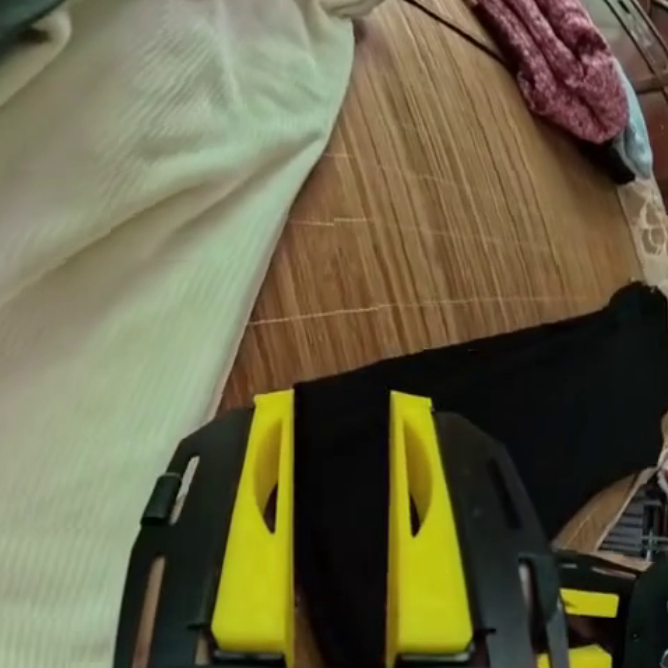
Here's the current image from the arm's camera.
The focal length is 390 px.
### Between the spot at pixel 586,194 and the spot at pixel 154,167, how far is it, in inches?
Somewhere around 27.4 in.

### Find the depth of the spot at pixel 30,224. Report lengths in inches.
The spot at pixel 30,224 sits about 4.2 in away.

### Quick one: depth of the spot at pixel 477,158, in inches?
Roughly 14.6 in.

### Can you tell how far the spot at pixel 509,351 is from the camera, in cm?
It's roughly 29.3 cm from the lens.

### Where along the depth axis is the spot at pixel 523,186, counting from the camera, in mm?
I'd estimate 421 mm.

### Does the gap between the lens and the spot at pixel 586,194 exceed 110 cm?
No.

